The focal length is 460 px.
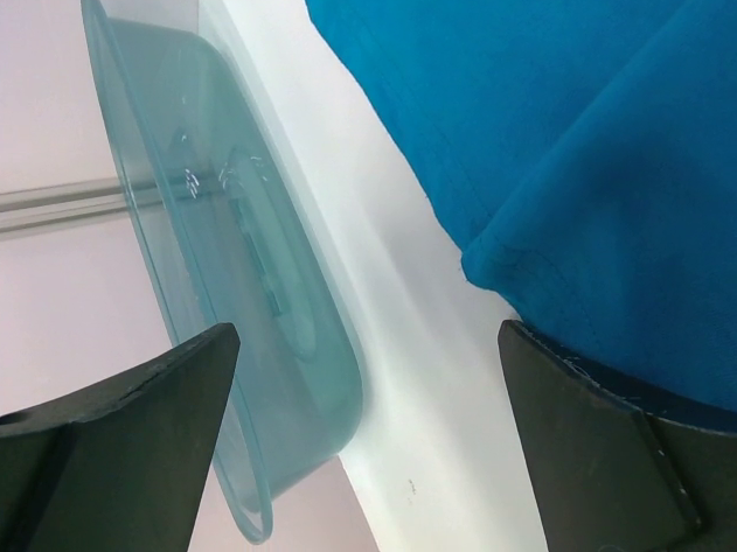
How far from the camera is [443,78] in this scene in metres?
0.142

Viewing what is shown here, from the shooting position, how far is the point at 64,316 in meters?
0.413

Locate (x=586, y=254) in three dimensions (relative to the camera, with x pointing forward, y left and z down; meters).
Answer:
(0.116, -0.056, -0.005)

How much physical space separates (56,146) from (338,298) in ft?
1.067

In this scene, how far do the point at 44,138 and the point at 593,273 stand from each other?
0.456 meters

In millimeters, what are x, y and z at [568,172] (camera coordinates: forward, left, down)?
(108, -48, -25)

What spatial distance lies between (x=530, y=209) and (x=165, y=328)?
405 millimetres

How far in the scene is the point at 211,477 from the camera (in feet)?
1.269

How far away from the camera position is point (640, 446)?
0.236 ft

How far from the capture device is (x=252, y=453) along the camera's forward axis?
0.201 m

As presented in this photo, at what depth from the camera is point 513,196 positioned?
4.92 inches

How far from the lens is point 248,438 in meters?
0.201

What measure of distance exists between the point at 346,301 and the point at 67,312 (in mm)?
307

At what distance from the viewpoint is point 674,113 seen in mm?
90

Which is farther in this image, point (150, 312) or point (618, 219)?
point (150, 312)

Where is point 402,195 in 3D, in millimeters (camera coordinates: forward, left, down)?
(184, -14, -33)

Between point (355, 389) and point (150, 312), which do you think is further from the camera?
point (150, 312)

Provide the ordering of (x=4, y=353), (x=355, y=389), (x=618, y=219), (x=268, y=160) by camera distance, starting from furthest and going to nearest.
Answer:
1. (x=4, y=353)
2. (x=268, y=160)
3. (x=355, y=389)
4. (x=618, y=219)

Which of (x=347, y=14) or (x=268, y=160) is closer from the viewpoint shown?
(x=347, y=14)

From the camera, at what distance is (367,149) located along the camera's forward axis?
19.8cm

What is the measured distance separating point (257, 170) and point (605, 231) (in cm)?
25.5

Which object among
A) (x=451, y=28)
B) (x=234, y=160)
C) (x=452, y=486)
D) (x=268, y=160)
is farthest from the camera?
(x=234, y=160)

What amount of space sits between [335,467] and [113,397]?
29.4cm
